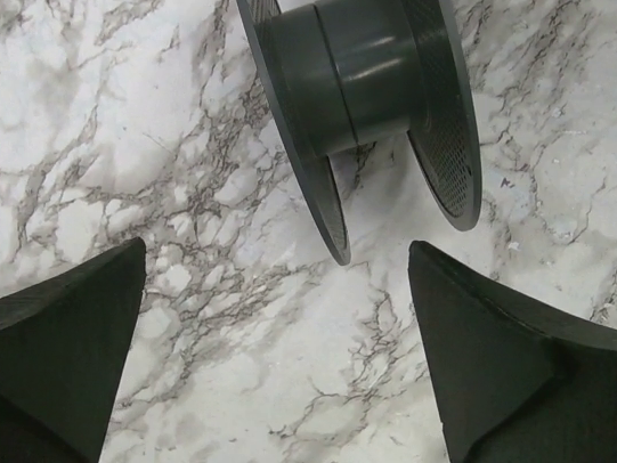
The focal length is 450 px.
In which direction and by how much should the end effector translate sideways to align with the marble @ 99,115, in millimeters?
160 to the left

Estimate the left/right move needed to align the gripper with the black spool @ 363,66. Report lengths in millimeters.
38 to the right

With 100 mm more along my pointing direction, would I still be short of the marble @ 99,115?
yes

